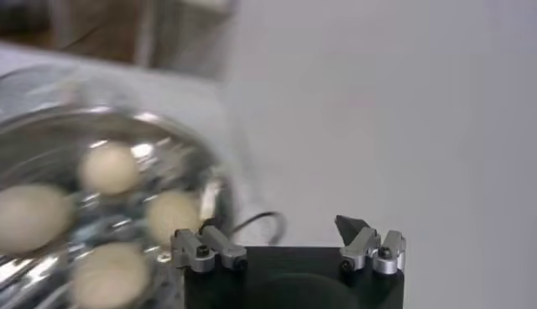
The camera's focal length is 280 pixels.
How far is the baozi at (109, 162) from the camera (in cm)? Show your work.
Physical span ~ 7.2 cm
Edges: (109, 142), (109, 195)
Apparent span = 195 - 142 = 53 px
Distance = focal length * physical span / apparent span = 280 * 7.2 / 53 = 38.0 cm
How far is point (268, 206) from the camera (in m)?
0.639
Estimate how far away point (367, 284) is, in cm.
13.5
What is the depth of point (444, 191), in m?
0.295
